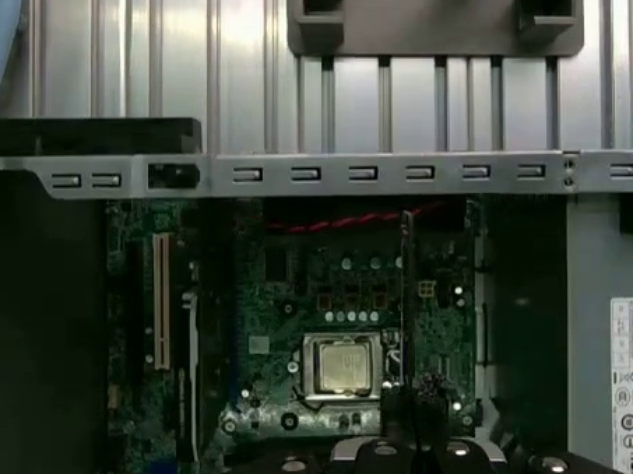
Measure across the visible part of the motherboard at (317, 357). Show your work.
Actual size ≈ 24.3 cm
Edge pixels: (108, 357), (475, 357)
Apparent size = 475 - 108 = 367 px
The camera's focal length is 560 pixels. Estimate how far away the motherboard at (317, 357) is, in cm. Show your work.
Depth = focal length * actual size / apparent size = 560 * 24.3 / 367 = 37.1 cm
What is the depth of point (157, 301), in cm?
34.9
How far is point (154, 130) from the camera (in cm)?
23.8
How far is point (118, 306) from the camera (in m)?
0.361
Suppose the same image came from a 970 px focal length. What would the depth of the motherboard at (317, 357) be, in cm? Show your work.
Depth = focal length * actual size / apparent size = 970 * 24.3 / 367 = 64.2 cm
